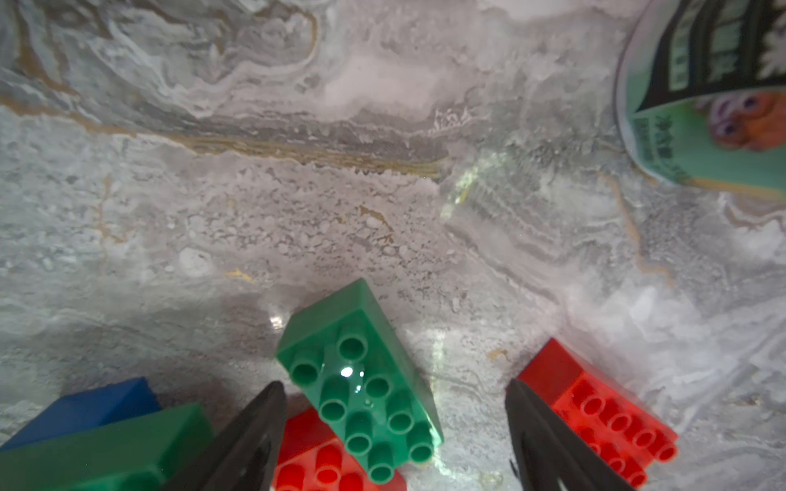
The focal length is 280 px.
which way does the blue slab at (88, 410) need to move to get to the green lego brick at (342, 355)? left or right?
A: right
B: left
Answer: A: right
In this image, which way should the gripper move vertically to get farther from the green lego brick at (342, 355)? Choose up or down.
A: down
B: up
Answer: A: down
